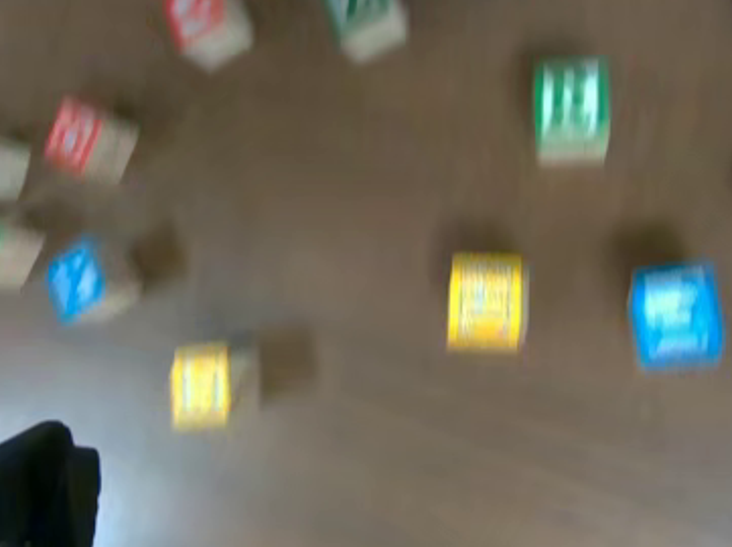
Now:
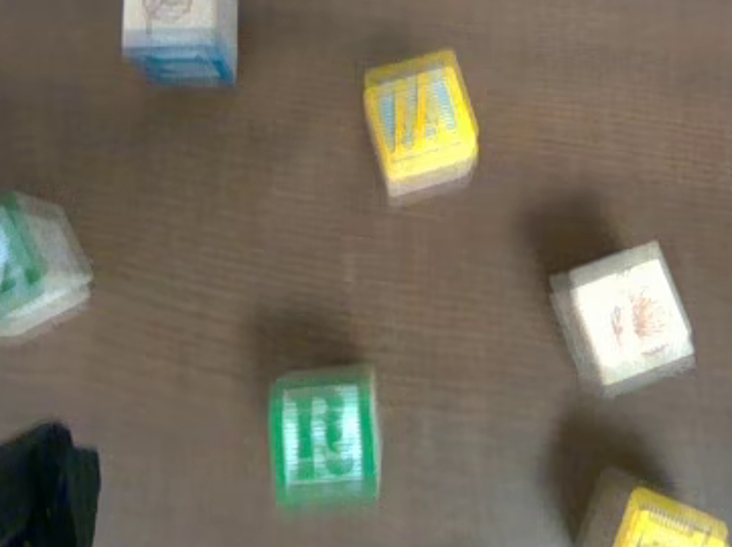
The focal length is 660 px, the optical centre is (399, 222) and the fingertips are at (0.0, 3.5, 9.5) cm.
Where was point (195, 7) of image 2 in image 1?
out of view
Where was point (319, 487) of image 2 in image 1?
[564, 133]
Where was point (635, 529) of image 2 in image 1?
out of view
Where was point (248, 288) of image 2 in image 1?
[518, 29]
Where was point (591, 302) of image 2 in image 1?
out of view
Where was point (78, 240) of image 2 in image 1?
out of view
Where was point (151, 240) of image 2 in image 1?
out of view
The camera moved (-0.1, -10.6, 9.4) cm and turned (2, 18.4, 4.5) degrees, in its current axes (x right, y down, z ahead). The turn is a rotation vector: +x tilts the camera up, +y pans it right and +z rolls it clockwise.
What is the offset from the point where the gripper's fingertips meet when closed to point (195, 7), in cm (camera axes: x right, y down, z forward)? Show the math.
In image 1: out of view, so can't triangulate
Depth by eye ≈ 21.1 cm
Right of the camera = (x - centre x) · depth / focal length = (195 - 399) · 21.1 / 660 = -6.5 cm
Down from the camera = (y - centre y) · depth / focal length = (7 - 222) · 21.1 / 660 = -6.9 cm
Offset = (right, down, depth) - fingertips = (-6.5, -6.9, 21.1) - (0.0, 3.5, 9.5) = (-6.5, -10.4, 11.6) cm
Would closing now pinch that exact spot? no
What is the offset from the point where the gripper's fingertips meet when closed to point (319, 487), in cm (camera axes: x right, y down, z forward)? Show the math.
In image 1: (564, 133)
Lens distortion: small
Corrected for the turn = (564, 133) rotated by (-2, -18.4, -4.5) degrees = (342, 154)
Disparity in y = 154 - 487 = -333 px
Pixels from centre = 154 - 222 = -68 px
Depth = (focal length · move down - pixels from centre · move ahead) / disparity = (660 · (-10.6) - (-68) · 9.4) / (-333) = (-6996 - (-639.2)) / (-333) = -6356.8 / (-333) = 19.1 cm
Right of the camera = (x - centre x) · depth / focal length = (319 - 399) · 19.1 / 660 = -2.3 cm
Down from the camera = (y - centre y) · depth / focal length = (487 - 222) · 19.1 / 660 = 7.7 cm
Offset = (right, down, depth) - fingertips = (-2.3, 7.7, 19.1) - (0.0, 3.5, 9.5) = (-2.3, 4.2, 9.6) cm
Would closing now pinch that exact spot? no
